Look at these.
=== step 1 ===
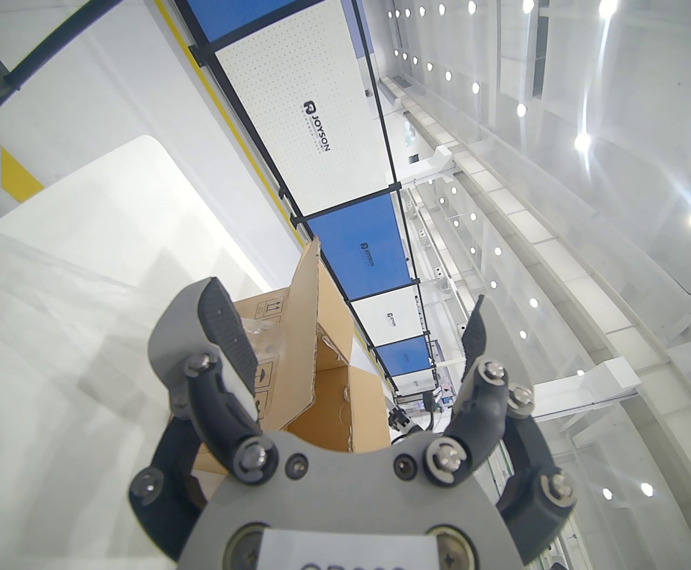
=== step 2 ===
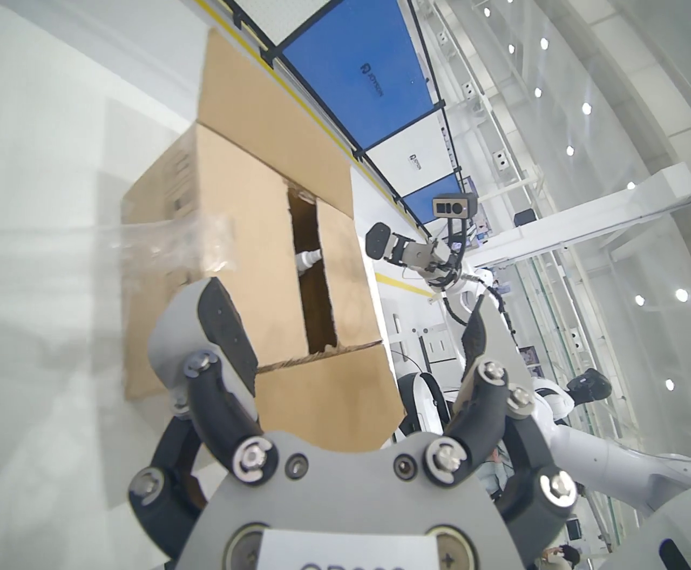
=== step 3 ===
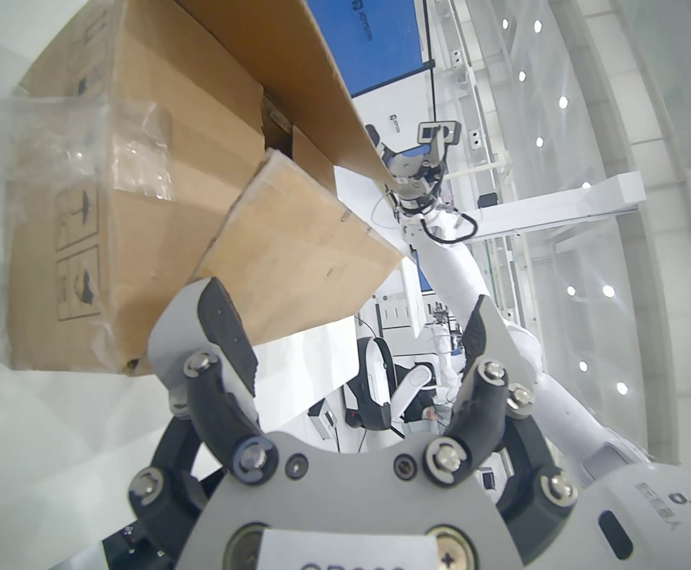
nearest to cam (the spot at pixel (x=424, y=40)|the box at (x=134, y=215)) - the box at (x=134, y=215)
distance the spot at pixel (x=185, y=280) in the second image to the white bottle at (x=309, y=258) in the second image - 0.19 m
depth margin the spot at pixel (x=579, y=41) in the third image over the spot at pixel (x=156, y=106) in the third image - 3.31 m
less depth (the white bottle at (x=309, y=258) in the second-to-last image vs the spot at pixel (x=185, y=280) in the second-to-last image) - the spot at pixel (x=185, y=280) in the second-to-last image
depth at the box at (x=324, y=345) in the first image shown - 0.55 m
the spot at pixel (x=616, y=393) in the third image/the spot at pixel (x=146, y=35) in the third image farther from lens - the spot at pixel (x=616, y=393) in the third image
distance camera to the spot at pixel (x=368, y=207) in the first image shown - 2.61 m
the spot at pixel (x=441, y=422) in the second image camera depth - 1.89 m
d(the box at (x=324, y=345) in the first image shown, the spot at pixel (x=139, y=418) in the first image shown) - 0.33 m
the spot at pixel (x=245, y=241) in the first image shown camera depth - 1.74 m
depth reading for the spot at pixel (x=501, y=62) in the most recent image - 5.04 m
